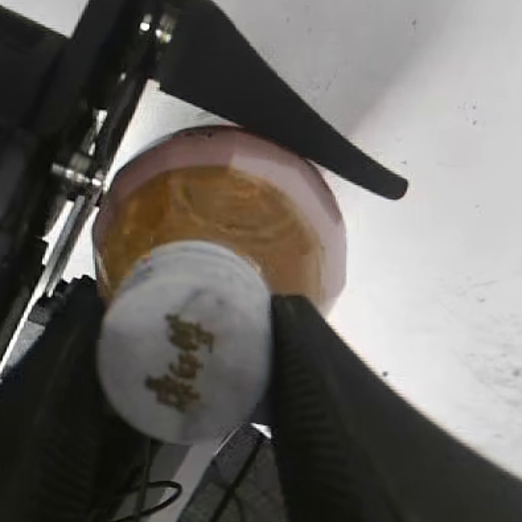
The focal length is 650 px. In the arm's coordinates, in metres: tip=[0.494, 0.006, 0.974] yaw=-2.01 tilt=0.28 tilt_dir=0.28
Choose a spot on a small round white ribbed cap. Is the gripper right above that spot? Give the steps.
Small round white ribbed cap: at (185, 340)
Where the gripper would land: (189, 345)
Error right in the image ≈ 0.002 m
Error up in the image ≈ 0.009 m
Image right, in the arm's axes = (cos(yaw), sin(yaw)) = (cos(-2.01), sin(-2.01)) = (-0.425, -0.905)
Image up, in the arm's axes = (-sin(yaw), cos(yaw)) = (0.905, -0.425)
Move = error right × image right + error up × image up = 0.002 × (-0.425, -0.905) + 0.009 × (0.905, -0.425) = (0.007, -0.006) m
Goal = tip + move = (0.494, 0.006) + (0.007, -0.006) = (0.501, 0.000) m
Distance to move = √(0.007² + (-0.006)²) = 0.009 m
Lined up (within 0.02 m)? 0.009 < 0.02, so yes
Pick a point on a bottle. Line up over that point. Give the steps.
Bottle: at (217, 221)
Where the gripper would land: (189, 345)
Error right in the image ≈ 0.003 m
Error up in the image ≈ 0.019 m
Image right, in the arm's axes = (cos(yaw), sin(yaw)) = (cos(-2.01), sin(-2.01)) = (-0.425, -0.905)
Image up, in the arm's axes = (-sin(yaw), cos(yaw)) = (0.905, -0.425)
Move = error right × image right + error up × image up = 0.003 × (-0.425, -0.905) + 0.019 × (0.905, -0.425) = (0.016, -0.011) m
Goal = tip + move = (0.494, 0.006) + (0.016, -0.011) = (0.510, -0.005) m
Distance to move = √(0.016² + (-0.011)²) = 0.019 m
Lined up before the move (within 0.02 m)? 0.019 < 0.02, so yes
